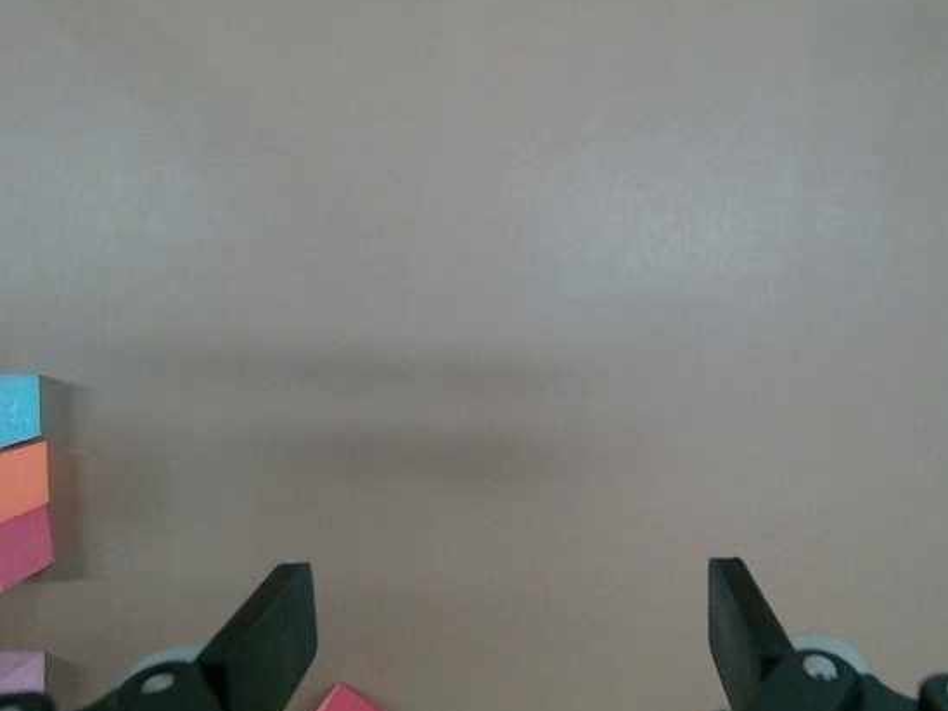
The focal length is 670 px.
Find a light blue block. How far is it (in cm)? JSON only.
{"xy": [21, 391], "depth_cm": 61.1}
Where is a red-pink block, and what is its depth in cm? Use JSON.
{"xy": [348, 703], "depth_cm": 63.0}
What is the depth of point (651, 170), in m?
0.61
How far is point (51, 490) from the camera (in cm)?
63.5
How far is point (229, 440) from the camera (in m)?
0.63
